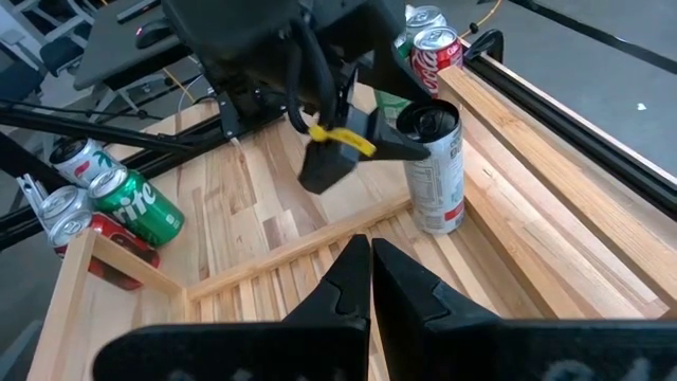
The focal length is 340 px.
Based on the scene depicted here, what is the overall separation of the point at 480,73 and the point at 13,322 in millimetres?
2275

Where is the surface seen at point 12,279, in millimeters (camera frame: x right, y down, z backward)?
(-1806, 490, -1837)

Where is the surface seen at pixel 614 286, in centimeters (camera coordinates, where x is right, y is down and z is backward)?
(25.6, 9.2, -32.2)

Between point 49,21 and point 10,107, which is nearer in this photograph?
point 10,107

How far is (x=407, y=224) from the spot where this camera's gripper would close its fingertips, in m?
0.323

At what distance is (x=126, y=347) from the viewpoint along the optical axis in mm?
34

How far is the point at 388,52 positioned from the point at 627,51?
6.545 ft

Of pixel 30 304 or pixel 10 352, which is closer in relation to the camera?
pixel 10 352

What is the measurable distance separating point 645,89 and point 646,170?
1.549 metres

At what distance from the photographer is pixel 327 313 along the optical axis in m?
0.060

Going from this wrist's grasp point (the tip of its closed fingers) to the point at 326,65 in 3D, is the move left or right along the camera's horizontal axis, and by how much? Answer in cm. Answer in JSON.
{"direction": "left", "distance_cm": 2.3}

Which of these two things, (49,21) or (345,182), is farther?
(49,21)

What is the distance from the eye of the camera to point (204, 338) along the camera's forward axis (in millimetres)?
34

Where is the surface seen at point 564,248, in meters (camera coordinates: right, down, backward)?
(0.231, 0.062, -0.357)

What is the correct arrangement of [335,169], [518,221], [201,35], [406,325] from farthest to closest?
[518,221] > [335,169] > [201,35] > [406,325]

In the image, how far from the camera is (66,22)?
228.1 centimetres

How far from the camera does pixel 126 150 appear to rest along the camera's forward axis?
0.710 metres

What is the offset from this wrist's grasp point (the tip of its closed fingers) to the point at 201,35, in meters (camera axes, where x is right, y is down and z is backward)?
(-0.078, -0.091, -0.050)

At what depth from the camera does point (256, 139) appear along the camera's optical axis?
61.9 centimetres

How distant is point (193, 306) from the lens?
42.8 cm

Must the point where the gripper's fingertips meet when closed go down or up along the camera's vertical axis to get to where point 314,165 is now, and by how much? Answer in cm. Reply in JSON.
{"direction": "up", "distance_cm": 3.4}

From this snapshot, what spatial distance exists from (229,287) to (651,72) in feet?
6.566

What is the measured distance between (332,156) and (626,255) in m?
0.172

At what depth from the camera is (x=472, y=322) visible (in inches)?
2.26

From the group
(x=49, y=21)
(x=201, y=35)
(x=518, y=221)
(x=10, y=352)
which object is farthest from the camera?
(x=49, y=21)

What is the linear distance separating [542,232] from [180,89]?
2929mm

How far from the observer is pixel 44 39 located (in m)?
2.508
